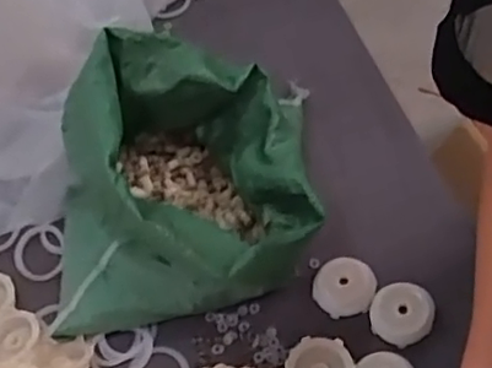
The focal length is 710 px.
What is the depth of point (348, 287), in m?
0.61
